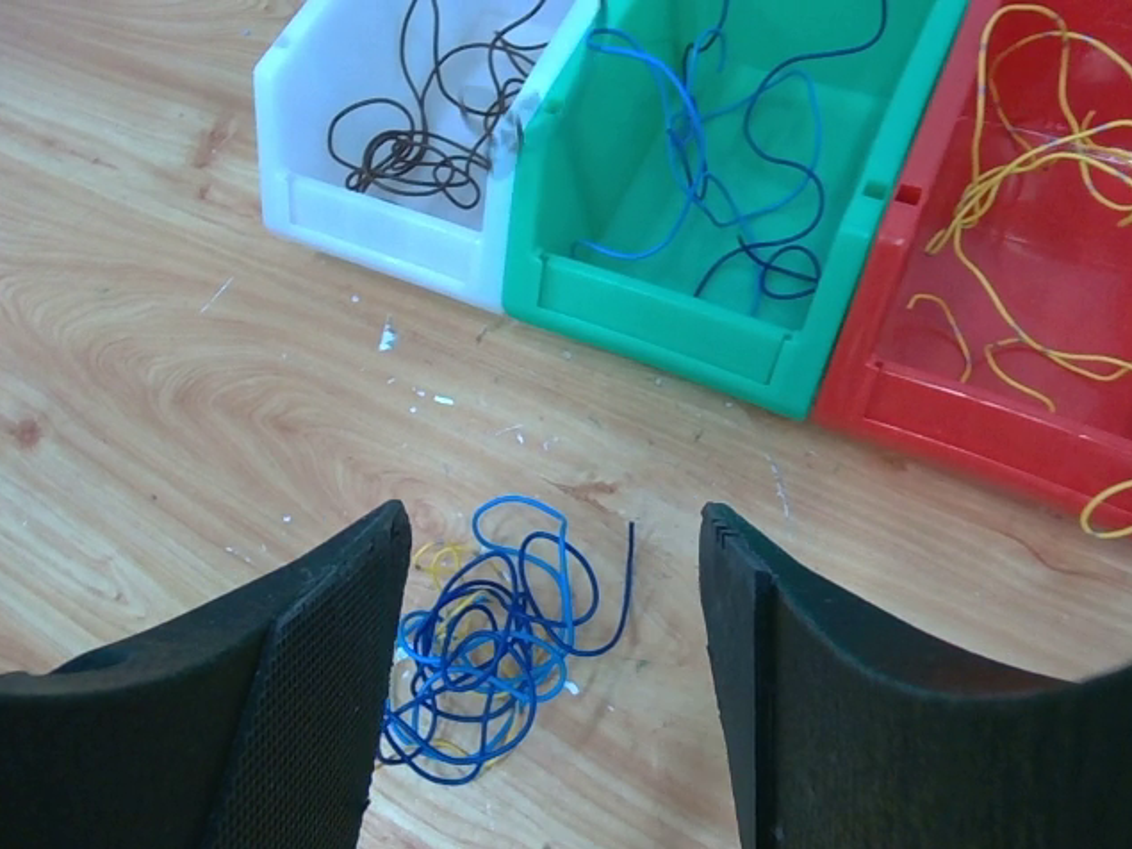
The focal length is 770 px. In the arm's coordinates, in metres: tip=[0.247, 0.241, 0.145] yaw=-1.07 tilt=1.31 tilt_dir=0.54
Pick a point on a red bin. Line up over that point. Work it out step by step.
Red bin: pixel (1079, 268)
Going straight down, the gripper lands at: (629, 639)
Offset right in the picture ≈ 0.179 m
Offset up in the picture ≈ 0.133 m
Picture right, in the arm's axes = (cos(yaw), sin(yaw)) = (cos(-1.07), sin(-1.07)) = (0.480, -0.877)
Picture up, in the arm's axes = (-sin(yaw), cos(yaw)) = (0.877, 0.480)
Move = offset right · picture right + offset up · picture up = 0.179 · (0.480, -0.877) + 0.133 · (0.877, 0.480) = (0.203, -0.093) m
Goal = tip + move = (0.247, 0.241) + (0.203, -0.093) = (0.450, 0.148) m
Length of the move = √(0.203² + (-0.093)²) = 0.223 m
Lined up before the move (within 0.02 m)? 0.223 ≥ 0.02, so no
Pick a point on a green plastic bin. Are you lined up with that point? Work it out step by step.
Green plastic bin: pixel (596, 191)
Going straight down, the gripper lands at: (629, 639)
Offset right in the picture ≈ -0.005 m
Offset up in the picture ≈ 0.169 m
Picture right, in the arm's axes = (cos(yaw), sin(yaw)) = (cos(-1.07), sin(-1.07)) = (0.480, -0.877)
Picture up, in the arm's axes = (-sin(yaw), cos(yaw)) = (0.877, 0.480)
Move = offset right · picture right + offset up · picture up = -0.005 · (0.480, -0.877) + 0.169 · (0.877, 0.480) = (0.146, 0.086) m
Goal = tip + move = (0.247, 0.241) + (0.146, 0.086) = (0.393, 0.327) m
Length of the move = √(0.146² + 0.086²) = 0.169 m
Lined up (within 0.02 m)? 0.169 ≥ 0.02, so no
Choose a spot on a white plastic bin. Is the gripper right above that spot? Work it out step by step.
White plastic bin: pixel (328, 66)
Going straight down, the gripper lands at: (629, 639)
Offset right in the picture ≈ -0.113 m
Offset up in the picture ≈ 0.225 m
Picture right, in the arm's axes = (cos(yaw), sin(yaw)) = (cos(-1.07), sin(-1.07)) = (0.480, -0.877)
Picture up, in the arm's axes = (-sin(yaw), cos(yaw)) = (0.877, 0.480)
Move = offset right · picture right + offset up · picture up = -0.113 · (0.480, -0.877) + 0.225 · (0.877, 0.480) = (0.143, 0.207) m
Goal = tip + move = (0.247, 0.241) + (0.143, 0.207) = (0.390, 0.448) m
Length of the move = √(0.143² + 0.207²) = 0.252 m
Lined up (within 0.02 m)? 0.252 ≥ 0.02, so no
